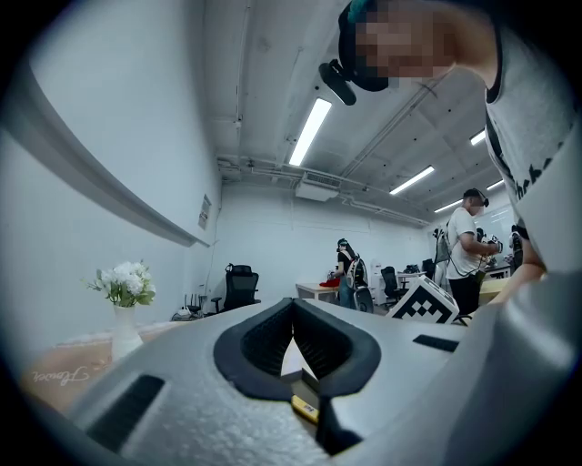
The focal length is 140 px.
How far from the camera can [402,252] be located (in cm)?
433.2

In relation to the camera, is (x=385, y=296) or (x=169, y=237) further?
(x=385, y=296)

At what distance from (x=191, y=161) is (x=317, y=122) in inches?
67.20

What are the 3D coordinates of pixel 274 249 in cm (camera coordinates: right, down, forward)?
(-40.1, 44.4, 311.2)

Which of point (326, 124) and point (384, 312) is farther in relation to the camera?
point (384, 312)

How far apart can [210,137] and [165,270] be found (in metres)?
2.091

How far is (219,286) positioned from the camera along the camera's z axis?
8.377 ft

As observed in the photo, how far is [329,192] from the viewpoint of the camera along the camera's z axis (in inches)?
126.25

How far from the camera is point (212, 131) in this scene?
70.82 inches

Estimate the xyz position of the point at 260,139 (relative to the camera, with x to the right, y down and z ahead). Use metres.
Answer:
(-0.592, -1.738, 2.302)

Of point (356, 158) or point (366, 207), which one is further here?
point (366, 207)

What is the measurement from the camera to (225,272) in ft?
8.751

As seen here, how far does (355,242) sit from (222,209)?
12.071 feet

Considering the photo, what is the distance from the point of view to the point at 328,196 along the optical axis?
132.99 inches

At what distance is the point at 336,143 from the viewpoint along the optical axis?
2497 mm

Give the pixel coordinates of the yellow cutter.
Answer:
(305, 408)

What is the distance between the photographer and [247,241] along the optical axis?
9.801 ft

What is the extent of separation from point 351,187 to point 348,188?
0.335 feet
